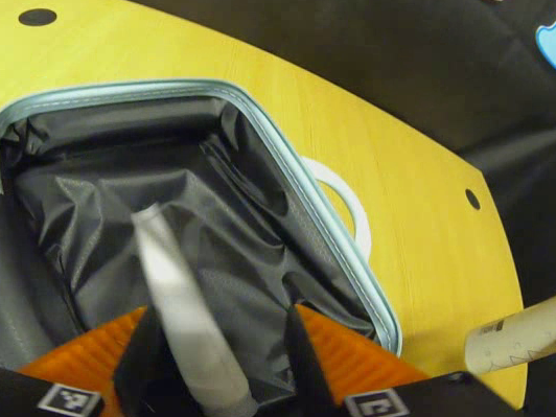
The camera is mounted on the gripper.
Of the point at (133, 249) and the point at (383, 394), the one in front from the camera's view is the point at (383, 394).
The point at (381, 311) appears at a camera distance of 23.5 cm.
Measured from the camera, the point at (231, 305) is 25.2 cm away.
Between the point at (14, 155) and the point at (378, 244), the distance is 38.9 cm.
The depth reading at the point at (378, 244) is 39.5 cm.
